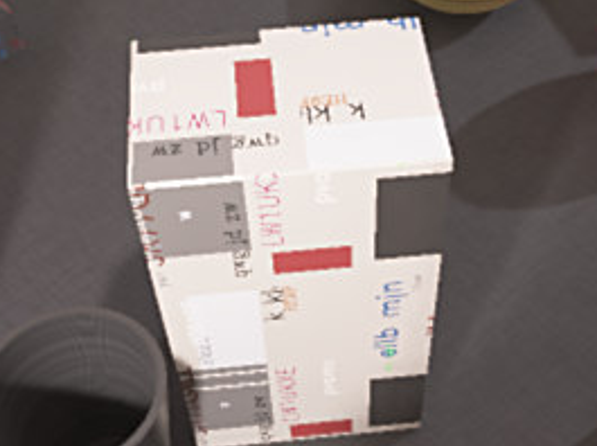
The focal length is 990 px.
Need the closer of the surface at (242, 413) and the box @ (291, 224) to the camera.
box @ (291, 224)
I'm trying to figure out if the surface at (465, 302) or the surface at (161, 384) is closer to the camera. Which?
surface at (161, 384)
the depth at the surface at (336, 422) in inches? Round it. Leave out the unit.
15
